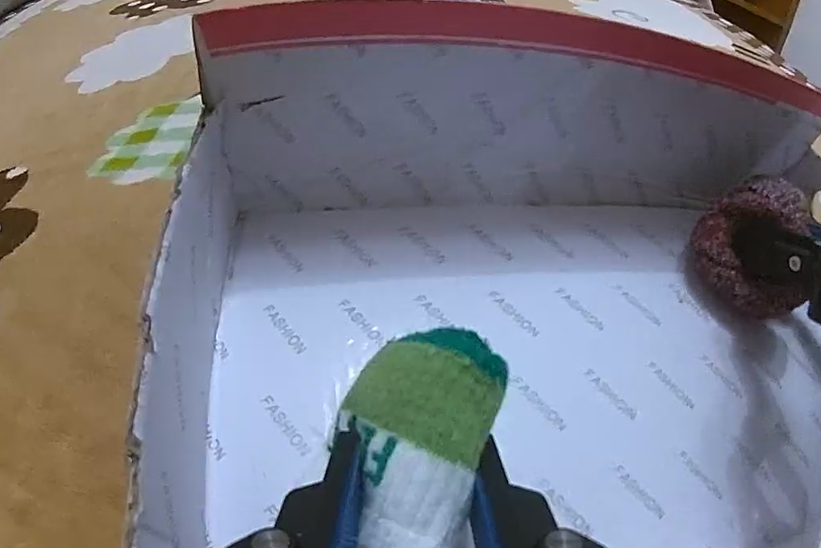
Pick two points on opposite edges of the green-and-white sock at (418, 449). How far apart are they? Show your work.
Actual size ≈ 3.2 cm
Endpoints: (338, 425), (476, 467)
Apparent size = √((476 − 338)² + (467 − 425)²) = 144 px
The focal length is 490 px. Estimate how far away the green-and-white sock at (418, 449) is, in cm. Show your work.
Depth = focal length × actual size ÷ apparent size = 490 × 3.2 ÷ 144 = 10.9 cm
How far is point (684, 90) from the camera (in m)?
0.16
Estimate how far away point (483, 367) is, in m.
0.11
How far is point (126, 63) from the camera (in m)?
0.35
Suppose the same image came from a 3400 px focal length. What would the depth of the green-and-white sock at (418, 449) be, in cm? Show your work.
Depth = focal length × actual size ÷ apparent size = 3400 × 3.2 ÷ 144 = 75.6 cm
